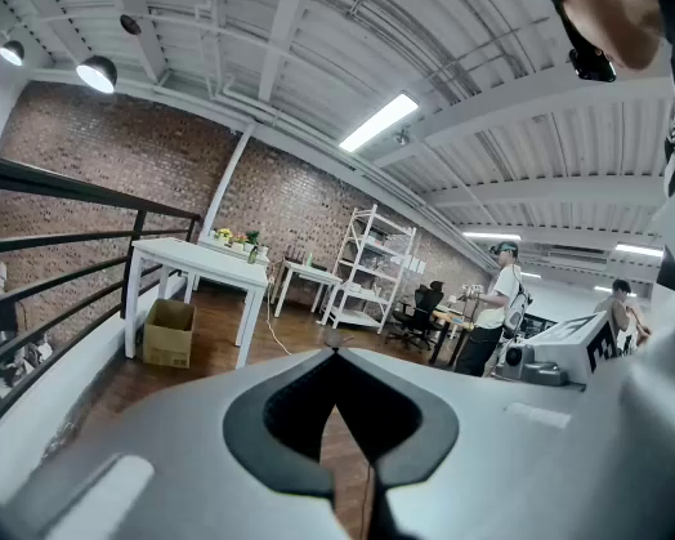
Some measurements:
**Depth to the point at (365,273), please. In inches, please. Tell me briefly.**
The point at (365,273) has a depth from the camera of 128.7 inches.

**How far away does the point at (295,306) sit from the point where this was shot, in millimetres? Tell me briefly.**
Measured from the camera, the point at (295,306) is 2803 millimetres away.

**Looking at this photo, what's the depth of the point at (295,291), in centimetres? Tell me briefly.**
From the lens, the point at (295,291) is about 277.7 centimetres away.

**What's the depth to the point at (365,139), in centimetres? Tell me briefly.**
Relative to the camera, the point at (365,139) sits at a depth of 161.1 centimetres.

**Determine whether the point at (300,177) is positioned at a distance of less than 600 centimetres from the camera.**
Yep

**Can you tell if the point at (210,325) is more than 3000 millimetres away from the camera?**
Nope

